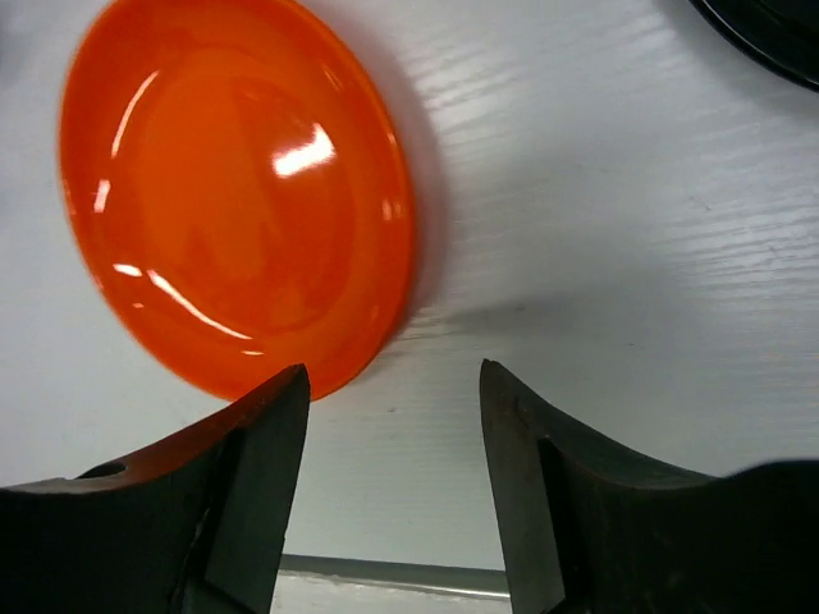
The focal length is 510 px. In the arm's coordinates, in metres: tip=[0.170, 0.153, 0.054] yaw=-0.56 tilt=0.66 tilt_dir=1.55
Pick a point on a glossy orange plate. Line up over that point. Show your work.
Glossy orange plate: at (237, 178)
Going straight down, the gripper lands at: (437, 333)
Error right in the picture ≈ -0.075 m
Error up in the picture ≈ 0.053 m
Picture right, in the arm's axes = (cos(yaw), sin(yaw)) = (cos(-0.56), sin(-0.56)) = (0.847, -0.531)
Picture up, in the arm's axes = (-sin(yaw), cos(yaw)) = (0.531, 0.847)
Move = error right × picture right + error up × picture up = -0.075 × (0.847, -0.531) + 0.053 × (0.531, 0.847) = (-0.035, 0.085) m
New position = tip + move = (0.170, 0.153) + (-0.035, 0.085) = (0.135, 0.238) m
Distance to move = √((-0.035)² + 0.085²) = 0.092 m
Lined up already (within 0.02 m)? 0.092 ≥ 0.02, so no
